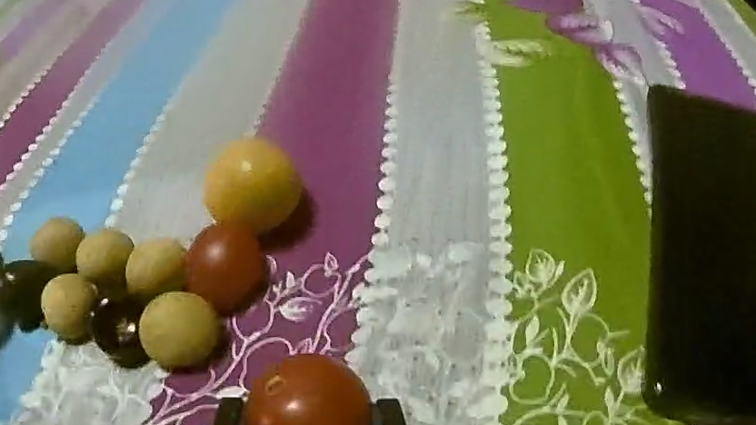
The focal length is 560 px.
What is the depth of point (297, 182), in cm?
20.5
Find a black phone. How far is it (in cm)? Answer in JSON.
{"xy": [736, 296], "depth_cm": 14.7}
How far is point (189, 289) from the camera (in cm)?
19.8
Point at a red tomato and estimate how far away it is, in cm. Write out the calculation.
Pixel: (307, 411)
Opposite edges: (246, 420), (370, 420)
Size in the image = 370 − 246 = 124 px
Physical size ≈ 2.5 cm
Depth = focal length × physical size / size in the image = 560 × 2.5 / 124 = 11.3 cm
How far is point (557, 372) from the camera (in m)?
0.154
